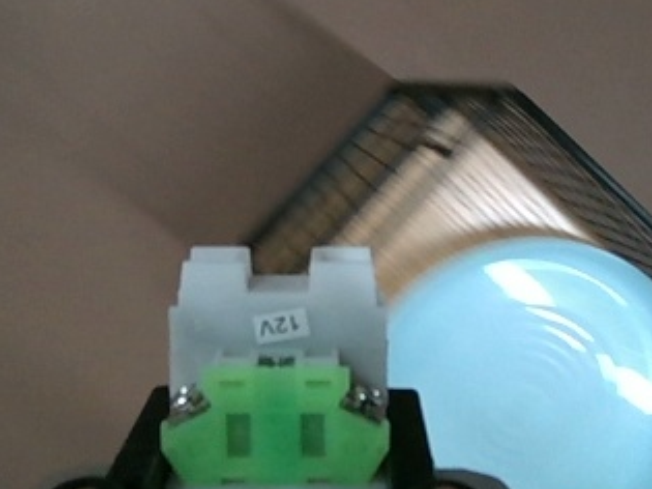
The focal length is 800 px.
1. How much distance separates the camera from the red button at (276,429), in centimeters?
13.4 cm
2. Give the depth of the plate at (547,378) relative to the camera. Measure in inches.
16.1 in
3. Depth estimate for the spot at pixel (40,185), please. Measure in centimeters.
53.8 cm
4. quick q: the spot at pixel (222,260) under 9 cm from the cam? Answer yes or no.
no
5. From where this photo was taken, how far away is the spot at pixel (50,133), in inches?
20.9 in
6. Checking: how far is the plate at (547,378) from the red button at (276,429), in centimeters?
30.1 cm
